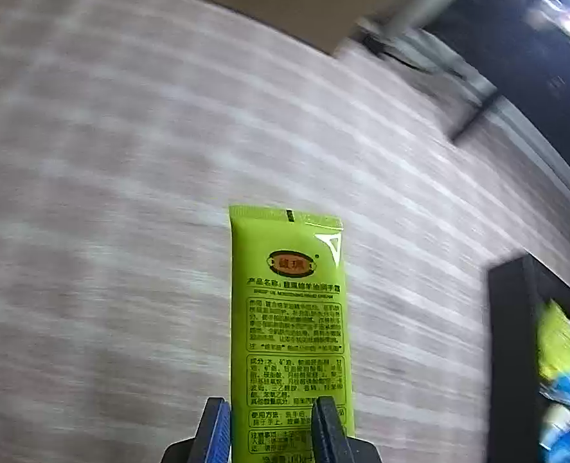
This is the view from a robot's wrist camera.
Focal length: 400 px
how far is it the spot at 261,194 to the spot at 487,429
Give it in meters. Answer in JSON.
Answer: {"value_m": 0.240}
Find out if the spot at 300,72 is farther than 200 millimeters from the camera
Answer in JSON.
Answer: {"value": true}
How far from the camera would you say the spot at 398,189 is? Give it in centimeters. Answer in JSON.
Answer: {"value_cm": 29.4}
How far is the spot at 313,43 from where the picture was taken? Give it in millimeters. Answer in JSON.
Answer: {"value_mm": 315}
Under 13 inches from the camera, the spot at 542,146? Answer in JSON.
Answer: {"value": false}
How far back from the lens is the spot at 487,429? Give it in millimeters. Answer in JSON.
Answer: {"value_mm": 248}
